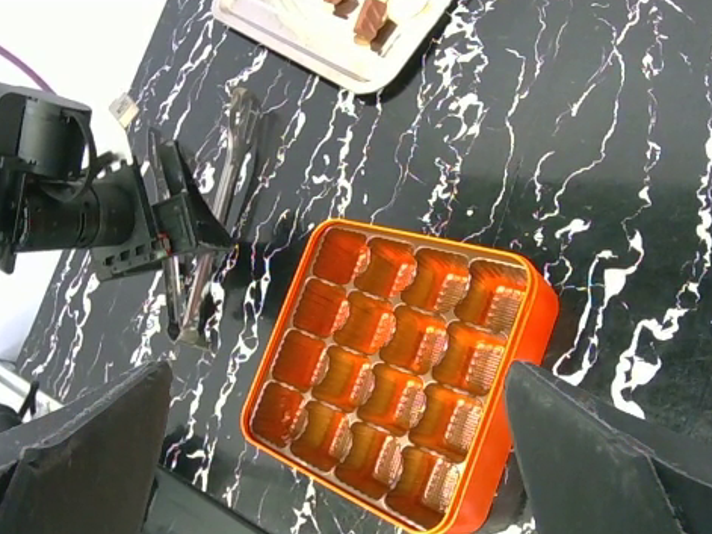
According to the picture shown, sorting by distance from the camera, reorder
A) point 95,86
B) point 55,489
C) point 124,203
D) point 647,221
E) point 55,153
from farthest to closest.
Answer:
point 95,86, point 124,203, point 55,153, point 647,221, point 55,489

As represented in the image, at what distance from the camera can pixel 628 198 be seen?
404 millimetres

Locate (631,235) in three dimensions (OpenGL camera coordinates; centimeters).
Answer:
(18.1, 2.1, -39.5)

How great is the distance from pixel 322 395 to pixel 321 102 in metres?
0.308

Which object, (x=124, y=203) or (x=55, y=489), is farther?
(x=124, y=203)

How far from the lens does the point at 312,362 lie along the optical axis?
0.454 meters

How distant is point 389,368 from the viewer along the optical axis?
0.423 metres

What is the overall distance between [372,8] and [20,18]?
1.584 ft

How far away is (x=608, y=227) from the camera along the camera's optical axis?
1.328 feet

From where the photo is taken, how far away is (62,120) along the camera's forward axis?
421mm

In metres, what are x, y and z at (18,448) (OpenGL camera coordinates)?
(-0.052, -0.028, -0.087)

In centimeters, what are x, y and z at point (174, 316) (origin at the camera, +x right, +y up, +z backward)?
(-17.8, -4.9, -57.3)

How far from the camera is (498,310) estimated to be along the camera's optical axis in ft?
1.380

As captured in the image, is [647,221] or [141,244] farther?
[141,244]

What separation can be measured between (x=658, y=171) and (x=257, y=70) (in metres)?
0.444

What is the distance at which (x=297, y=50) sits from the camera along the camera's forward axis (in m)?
0.635

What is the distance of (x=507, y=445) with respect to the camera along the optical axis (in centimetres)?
38.2

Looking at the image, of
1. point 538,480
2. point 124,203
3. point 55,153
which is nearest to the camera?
point 538,480

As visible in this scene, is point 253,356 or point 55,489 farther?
point 253,356

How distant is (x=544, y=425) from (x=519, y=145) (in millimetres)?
375

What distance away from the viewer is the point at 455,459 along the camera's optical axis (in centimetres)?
39.0

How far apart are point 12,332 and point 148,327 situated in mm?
315

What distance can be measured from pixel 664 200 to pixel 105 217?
1.379 ft
